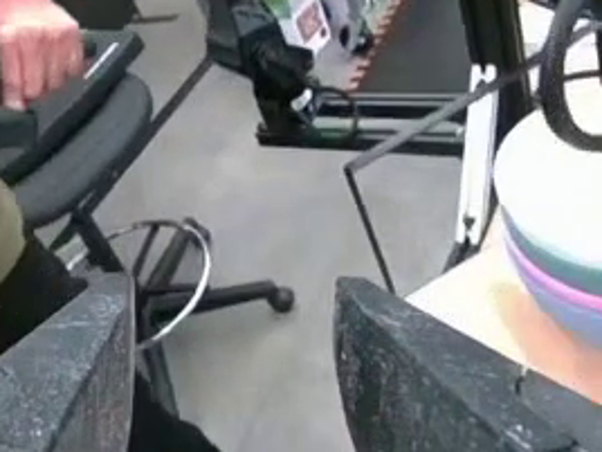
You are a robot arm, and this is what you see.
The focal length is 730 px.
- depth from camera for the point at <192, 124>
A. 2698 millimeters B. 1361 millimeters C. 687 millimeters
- A.
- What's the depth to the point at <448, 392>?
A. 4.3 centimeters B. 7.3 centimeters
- B.
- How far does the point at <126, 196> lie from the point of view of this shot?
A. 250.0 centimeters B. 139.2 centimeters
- A.
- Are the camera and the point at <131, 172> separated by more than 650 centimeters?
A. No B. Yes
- A.
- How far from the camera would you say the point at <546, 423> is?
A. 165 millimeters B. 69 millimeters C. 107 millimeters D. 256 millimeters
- B.
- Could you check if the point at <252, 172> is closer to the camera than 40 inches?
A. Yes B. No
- B.
